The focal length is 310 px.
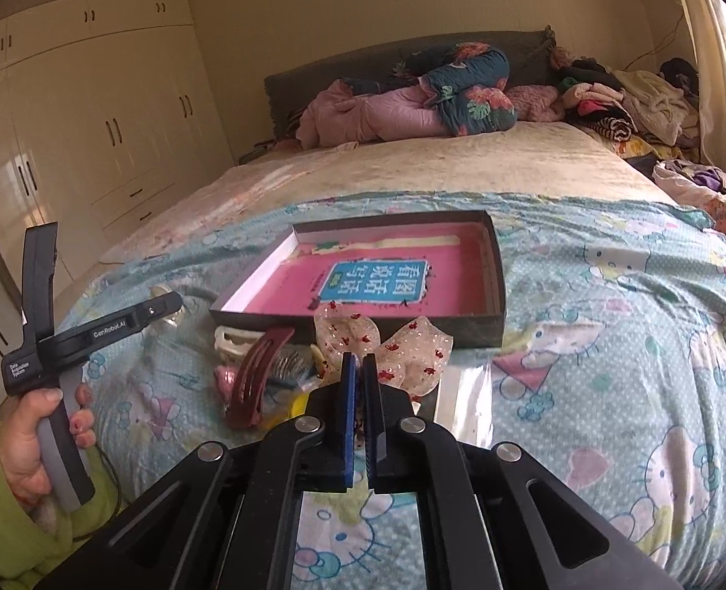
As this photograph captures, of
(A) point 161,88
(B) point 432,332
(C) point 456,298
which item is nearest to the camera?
(B) point 432,332

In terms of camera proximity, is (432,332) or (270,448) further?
(432,332)

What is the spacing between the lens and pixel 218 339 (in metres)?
0.298

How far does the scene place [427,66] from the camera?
1.258 m

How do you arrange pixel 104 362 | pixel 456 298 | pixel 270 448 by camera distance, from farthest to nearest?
pixel 104 362
pixel 456 298
pixel 270 448

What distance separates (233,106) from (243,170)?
4.950 feet

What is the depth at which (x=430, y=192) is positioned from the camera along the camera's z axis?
22.17 inches

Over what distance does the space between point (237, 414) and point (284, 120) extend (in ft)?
7.989

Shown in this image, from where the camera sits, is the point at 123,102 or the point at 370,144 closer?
the point at 370,144

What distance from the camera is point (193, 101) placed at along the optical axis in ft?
7.013

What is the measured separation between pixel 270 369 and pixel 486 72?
1439mm

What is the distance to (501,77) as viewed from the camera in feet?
3.453

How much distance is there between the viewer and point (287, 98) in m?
1.991

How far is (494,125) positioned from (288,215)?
95.6 centimetres

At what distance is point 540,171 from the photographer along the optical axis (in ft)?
2.003

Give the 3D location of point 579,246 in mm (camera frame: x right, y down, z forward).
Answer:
(259, -56, 302)

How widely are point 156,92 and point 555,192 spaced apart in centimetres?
287.2

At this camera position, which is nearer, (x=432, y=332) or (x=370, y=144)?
(x=432, y=332)

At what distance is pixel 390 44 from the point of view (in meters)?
1.650

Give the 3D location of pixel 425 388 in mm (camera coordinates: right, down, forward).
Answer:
(31, 46, 146)

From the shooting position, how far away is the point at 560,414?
17.6 centimetres

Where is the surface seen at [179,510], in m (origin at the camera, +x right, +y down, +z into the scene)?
(-0.040, 0.048, 0.047)

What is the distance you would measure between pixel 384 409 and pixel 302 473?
3.3 centimetres
